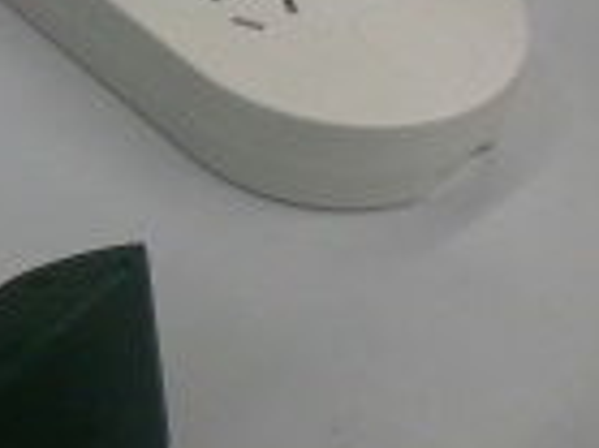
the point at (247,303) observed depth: 21.7 centimeters
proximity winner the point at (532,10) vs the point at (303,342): the point at (303,342)
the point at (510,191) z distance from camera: 24.6 centimeters
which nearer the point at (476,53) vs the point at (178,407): the point at (178,407)
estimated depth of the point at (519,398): 20.5 centimeters
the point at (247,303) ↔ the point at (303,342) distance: 1.6 centimeters
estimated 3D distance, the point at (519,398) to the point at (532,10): 14.9 centimeters
